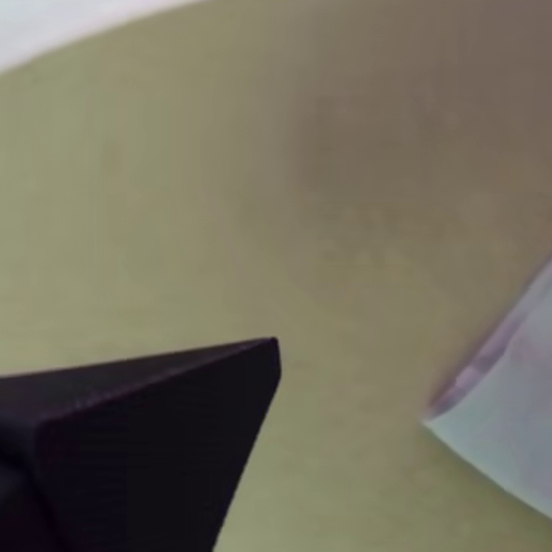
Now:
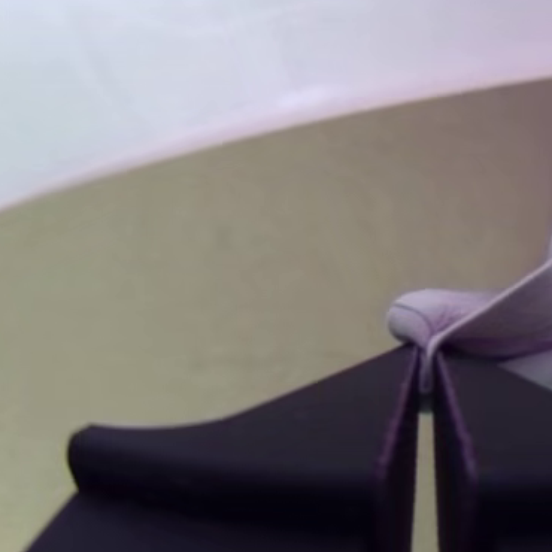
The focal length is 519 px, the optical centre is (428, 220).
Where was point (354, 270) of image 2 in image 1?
[303, 207]
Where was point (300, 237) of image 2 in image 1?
[226, 154]
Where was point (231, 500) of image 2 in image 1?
on the gripper
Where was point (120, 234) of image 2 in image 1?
[0, 156]
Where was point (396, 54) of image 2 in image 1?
out of view
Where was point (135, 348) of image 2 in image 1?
[5, 317]
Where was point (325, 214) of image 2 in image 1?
[267, 117]
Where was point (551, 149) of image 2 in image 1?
out of view
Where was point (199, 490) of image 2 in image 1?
on the gripper
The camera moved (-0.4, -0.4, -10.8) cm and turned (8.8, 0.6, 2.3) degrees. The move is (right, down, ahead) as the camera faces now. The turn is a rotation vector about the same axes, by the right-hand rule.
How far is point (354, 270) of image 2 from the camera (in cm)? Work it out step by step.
Match in image 1: (303, 207)
Lens distortion: small
With the camera's turn undone = (303, 207) rotated by (-8.8, -0.6, -2.3) degrees = (297, 292)
Parallax in x = 297 - 354 = -57 px
Pixels from centre = 297 - 428 = -131 px
Depth = (focal length × move right - pixels from centre × move ahead) / parallax = (519 × (-0.4) - (-131) × (-10.8)) / (-57) = (-207.6 - 1414.8) / (-57) = -1622.4 / (-57) = 28.5 cm
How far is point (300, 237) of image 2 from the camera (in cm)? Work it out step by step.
Match in image 1: (226, 154)
Lens distortion: too large to triangulate
Depth by eye ≈ 28.6 cm
